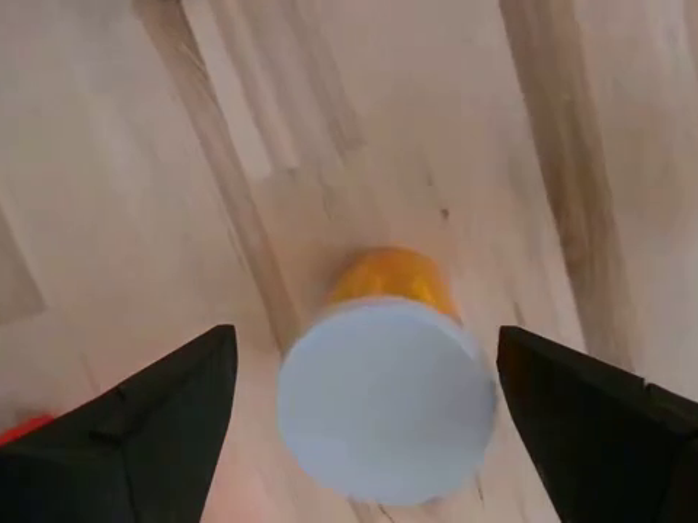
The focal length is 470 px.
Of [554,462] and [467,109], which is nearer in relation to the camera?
[554,462]

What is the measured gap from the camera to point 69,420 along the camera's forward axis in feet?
0.207

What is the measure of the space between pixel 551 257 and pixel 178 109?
12.8 centimetres

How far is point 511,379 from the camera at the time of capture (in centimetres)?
10.1

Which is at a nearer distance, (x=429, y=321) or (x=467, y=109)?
(x=429, y=321)

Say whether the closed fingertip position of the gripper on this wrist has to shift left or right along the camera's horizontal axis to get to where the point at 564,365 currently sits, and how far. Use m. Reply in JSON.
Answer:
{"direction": "right", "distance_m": 0.032}

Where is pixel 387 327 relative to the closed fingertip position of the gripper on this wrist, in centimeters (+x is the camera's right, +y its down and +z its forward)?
(0.1, -0.6, -1.8)

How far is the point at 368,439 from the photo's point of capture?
0.319 feet

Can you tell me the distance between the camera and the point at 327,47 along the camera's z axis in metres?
0.142

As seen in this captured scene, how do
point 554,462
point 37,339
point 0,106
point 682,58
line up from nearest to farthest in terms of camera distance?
1. point 554,462
2. point 682,58
3. point 0,106
4. point 37,339

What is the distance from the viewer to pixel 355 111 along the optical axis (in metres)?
0.146

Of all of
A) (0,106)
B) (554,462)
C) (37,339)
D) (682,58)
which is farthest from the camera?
(37,339)

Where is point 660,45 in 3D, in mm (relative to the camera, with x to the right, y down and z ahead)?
(85, -59, 132)

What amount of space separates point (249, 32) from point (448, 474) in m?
0.133

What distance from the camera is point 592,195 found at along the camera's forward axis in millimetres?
144

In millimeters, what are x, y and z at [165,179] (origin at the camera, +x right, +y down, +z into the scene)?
(-63, -28, 158)

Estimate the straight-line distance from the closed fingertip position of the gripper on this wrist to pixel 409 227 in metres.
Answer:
0.054

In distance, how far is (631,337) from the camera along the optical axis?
0.153 m

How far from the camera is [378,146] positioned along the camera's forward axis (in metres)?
0.148

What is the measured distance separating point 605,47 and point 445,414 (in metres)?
0.111

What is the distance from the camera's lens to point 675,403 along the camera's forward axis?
7.1 cm

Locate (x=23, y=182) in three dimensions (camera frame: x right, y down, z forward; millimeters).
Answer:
(-117, -29, 165)

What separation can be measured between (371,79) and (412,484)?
0.364 feet

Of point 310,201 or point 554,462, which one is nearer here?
point 554,462

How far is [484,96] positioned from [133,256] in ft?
0.423

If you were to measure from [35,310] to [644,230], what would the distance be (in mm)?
214

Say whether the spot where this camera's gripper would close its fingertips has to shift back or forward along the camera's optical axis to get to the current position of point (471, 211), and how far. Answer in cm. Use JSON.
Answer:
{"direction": "forward", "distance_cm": 3.9}
